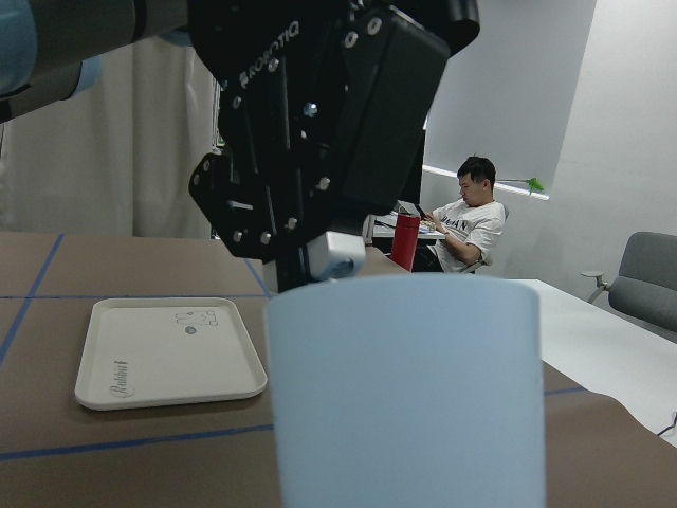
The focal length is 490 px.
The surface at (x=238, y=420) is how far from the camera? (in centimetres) about 55.8 cm
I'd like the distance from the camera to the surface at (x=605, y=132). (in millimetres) about 2816 mm
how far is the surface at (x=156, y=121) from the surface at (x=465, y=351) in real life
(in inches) about 69.2 in
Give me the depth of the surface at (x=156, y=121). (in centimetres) about 168.2 cm
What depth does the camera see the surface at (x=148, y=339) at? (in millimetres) about 711 mm
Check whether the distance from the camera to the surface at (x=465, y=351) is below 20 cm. yes
